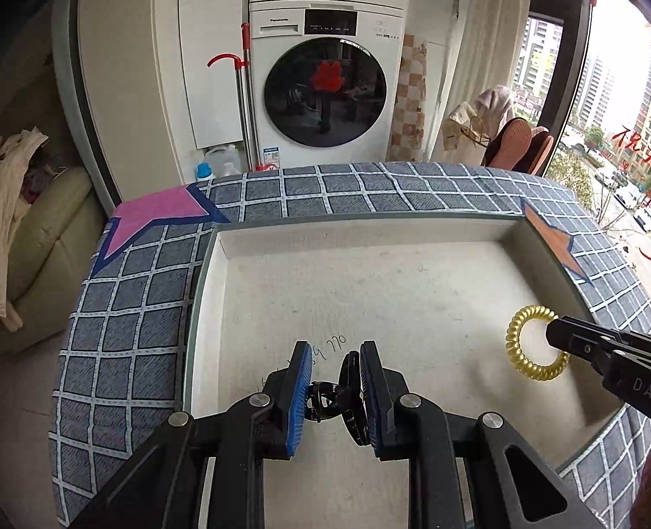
Give me the depth of pixel 506,393. (in centimeters) Leave out the unit.
Answer:
13.5
How far does the camera sit from pixel 429,332? (in centimeters) Leave out the unit.
Answer:
17.0
Which is nearer to the camera, would you say: pixel 452,119 or pixel 338,270?
Answer:
pixel 338,270
Which one is less deep in the scene, pixel 158,267 or pixel 528,391?
Answer:
pixel 528,391
Please report the distance between the lens and pixel 523,420. (in centimeters) Leave out the unit.
Answer:
12.1
I want to know how far pixel 506,393 is from pixel 158,267. (in centimeters) Leave out the unit.
Answer:
29.6
distance from pixel 452,119 to pixel 338,270? (in centimeters) Leave out the unit.
Answer:
85.4
